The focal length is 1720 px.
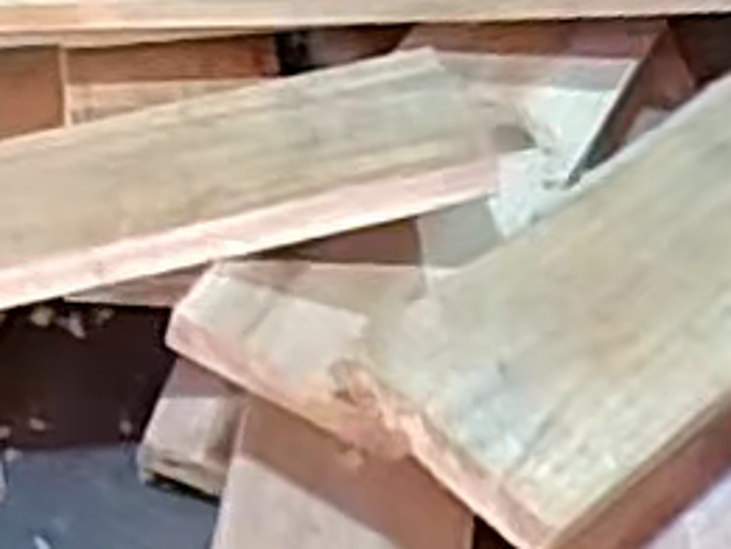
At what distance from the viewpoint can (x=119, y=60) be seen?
1.998 feet

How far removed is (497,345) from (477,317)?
1.0 centimetres

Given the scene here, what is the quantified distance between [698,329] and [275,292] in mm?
125

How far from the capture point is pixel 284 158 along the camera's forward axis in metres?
0.532

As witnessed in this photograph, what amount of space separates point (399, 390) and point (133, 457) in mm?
142

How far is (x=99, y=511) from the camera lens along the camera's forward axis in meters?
0.565

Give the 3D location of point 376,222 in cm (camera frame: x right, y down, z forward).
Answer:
(0.3, -1.6, 51.7)

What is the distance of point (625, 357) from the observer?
49.6 centimetres

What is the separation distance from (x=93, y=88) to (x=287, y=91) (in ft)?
0.264

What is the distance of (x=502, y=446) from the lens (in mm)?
460

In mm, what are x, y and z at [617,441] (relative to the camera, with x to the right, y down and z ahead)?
(68, 45, 472)

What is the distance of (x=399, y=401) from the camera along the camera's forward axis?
465 mm

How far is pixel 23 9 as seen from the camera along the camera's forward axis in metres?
0.565

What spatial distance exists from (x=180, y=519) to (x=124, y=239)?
0.356 feet

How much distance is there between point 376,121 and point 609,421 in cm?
12.7

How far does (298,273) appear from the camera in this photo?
0.523m

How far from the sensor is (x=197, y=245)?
20.18 inches

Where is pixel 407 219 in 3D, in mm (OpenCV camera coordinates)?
(13, -16, 519)
